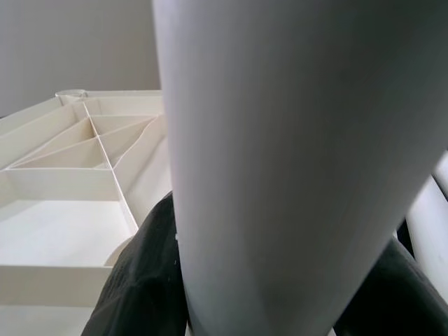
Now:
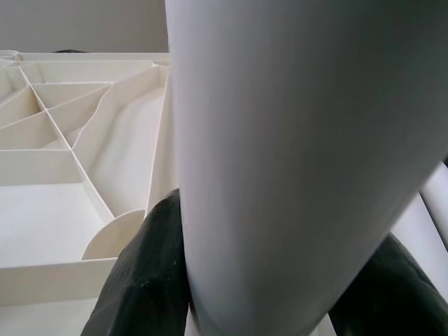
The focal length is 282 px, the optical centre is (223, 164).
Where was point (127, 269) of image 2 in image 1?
on the gripper
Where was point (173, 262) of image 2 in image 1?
on the gripper
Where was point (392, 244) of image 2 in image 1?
on the gripper
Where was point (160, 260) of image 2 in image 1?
on the gripper
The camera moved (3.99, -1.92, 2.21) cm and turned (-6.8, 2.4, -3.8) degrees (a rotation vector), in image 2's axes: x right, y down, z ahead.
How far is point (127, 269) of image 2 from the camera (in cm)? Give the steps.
In image 1: it moves with the camera, so can't triangulate
Depth ≈ 5.7 cm
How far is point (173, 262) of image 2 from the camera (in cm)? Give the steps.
In image 1: it moves with the camera, so can't triangulate
Depth ≈ 6.0 cm
